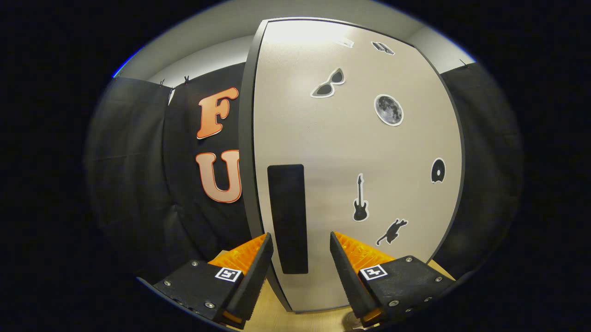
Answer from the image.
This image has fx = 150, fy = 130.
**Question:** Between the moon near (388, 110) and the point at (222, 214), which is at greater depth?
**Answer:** The point at (222, 214).

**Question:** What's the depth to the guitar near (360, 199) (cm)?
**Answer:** 15.9 centimeters.

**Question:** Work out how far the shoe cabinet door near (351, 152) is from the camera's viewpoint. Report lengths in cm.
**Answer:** 15.3 centimeters.

